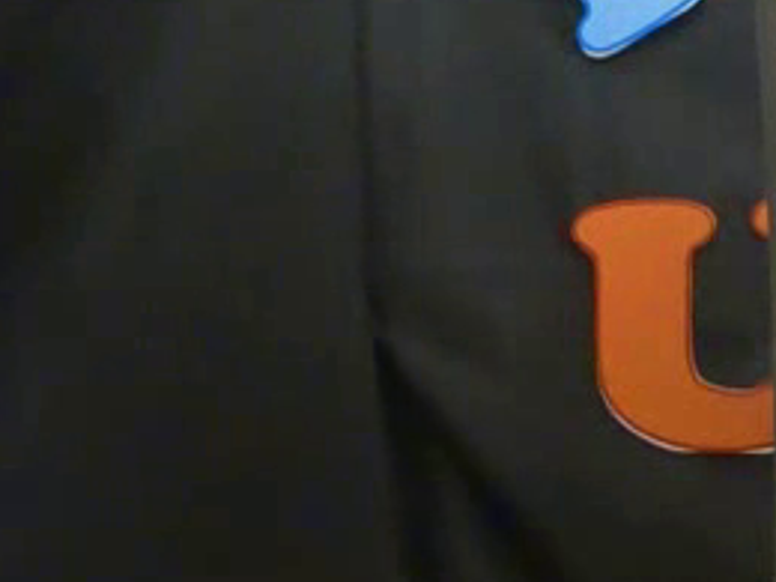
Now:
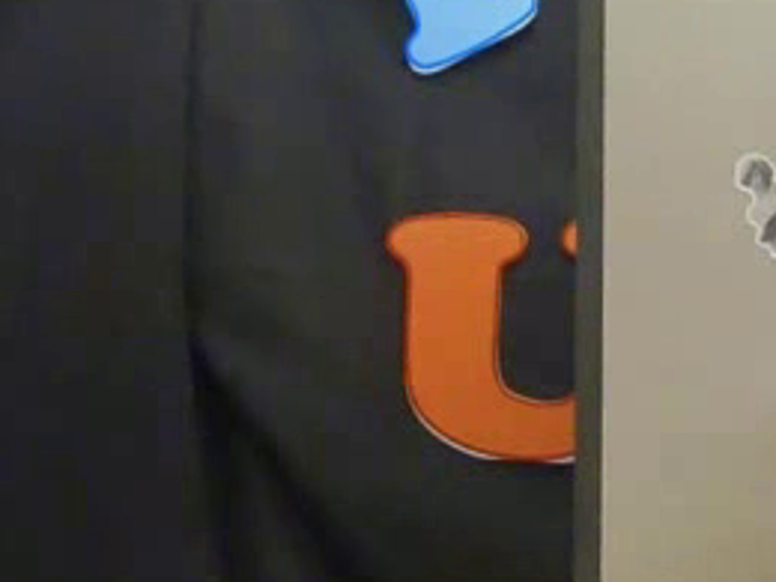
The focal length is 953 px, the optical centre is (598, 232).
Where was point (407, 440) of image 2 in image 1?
[602, 437]
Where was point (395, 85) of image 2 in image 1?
[570, 71]
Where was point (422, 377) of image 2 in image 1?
[615, 372]
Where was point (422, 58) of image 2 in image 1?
[595, 42]
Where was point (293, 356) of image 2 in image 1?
[483, 354]
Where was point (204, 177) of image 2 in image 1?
[381, 177]
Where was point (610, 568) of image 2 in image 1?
out of view
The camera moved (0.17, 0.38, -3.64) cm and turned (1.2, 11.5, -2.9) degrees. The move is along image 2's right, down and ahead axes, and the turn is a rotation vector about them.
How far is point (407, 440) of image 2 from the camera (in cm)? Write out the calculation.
In image 1: (602, 437)
Lens distortion: too large to triangulate
Estimated depth ≈ 101.5 cm
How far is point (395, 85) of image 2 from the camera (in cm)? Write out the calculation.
In image 1: (570, 71)
Lens distortion: too large to triangulate
Estimated depth ≈ 102.3 cm
